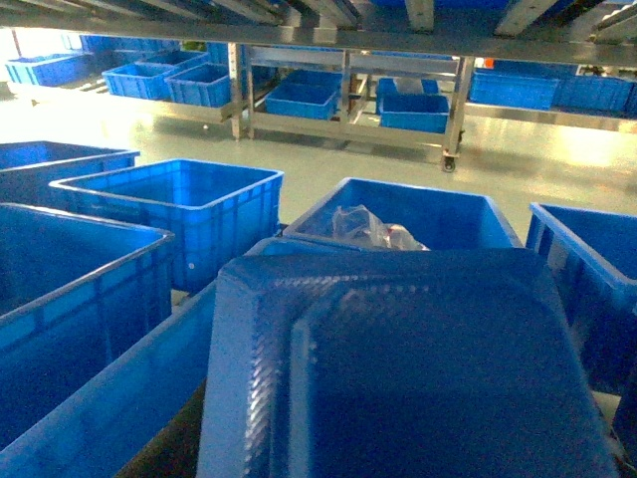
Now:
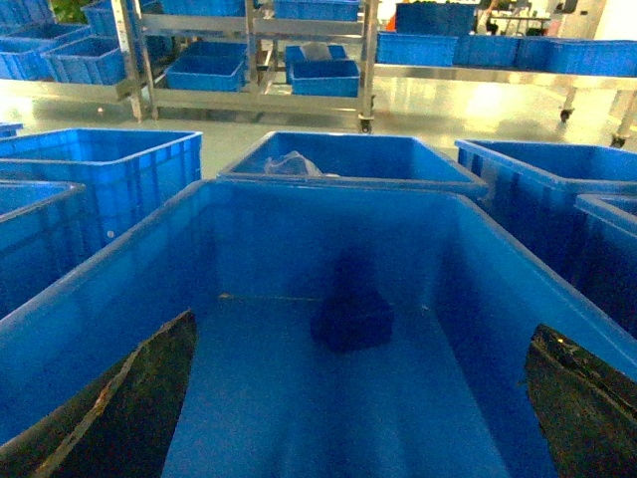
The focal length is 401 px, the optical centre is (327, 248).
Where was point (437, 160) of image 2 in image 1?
[501, 232]
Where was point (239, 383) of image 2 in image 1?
hidden
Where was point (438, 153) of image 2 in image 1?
[503, 224]
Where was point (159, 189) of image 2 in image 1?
[238, 227]
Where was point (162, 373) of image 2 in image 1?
on the gripper
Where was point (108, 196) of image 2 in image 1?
[194, 236]
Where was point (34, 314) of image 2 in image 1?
[116, 376]
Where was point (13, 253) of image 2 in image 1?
[112, 293]
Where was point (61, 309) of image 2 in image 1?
[135, 370]
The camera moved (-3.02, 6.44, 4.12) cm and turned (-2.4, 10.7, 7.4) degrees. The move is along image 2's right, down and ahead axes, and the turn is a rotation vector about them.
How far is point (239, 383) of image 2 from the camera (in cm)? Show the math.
In image 1: hidden, so can't triangulate
Depth by eye ≈ 39.6 cm
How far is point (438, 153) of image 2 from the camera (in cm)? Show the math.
In image 1: (503, 224)
Lens distortion: small
With the camera's turn undone = (503, 224) rotated by (2.4, -10.7, -7.4) degrees = (415, 192)
Disparity in y = 192 - 153 = 39 px
Pixels from centre = 192 - 248 = -56 px
Depth = (focal length · move down - pixels from centre · move ahead) / disparity = (401 · 6.44 - (-56) · 4.12) / 39 = (2582.44 - (-230.72)) / 39 = 2813.16 / 39 = 72.1 cm
